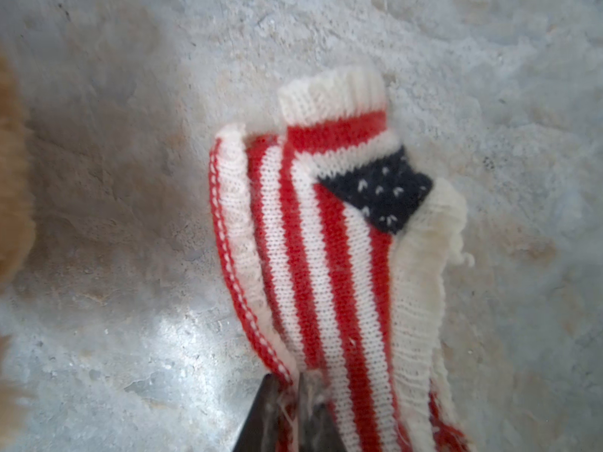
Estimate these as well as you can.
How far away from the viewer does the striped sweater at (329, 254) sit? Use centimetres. 9.9
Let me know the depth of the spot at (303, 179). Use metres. 0.102
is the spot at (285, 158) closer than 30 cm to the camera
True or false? True.
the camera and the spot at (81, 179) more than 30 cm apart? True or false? False.
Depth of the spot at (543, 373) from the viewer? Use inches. 4.8
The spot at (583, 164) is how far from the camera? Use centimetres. 13.2
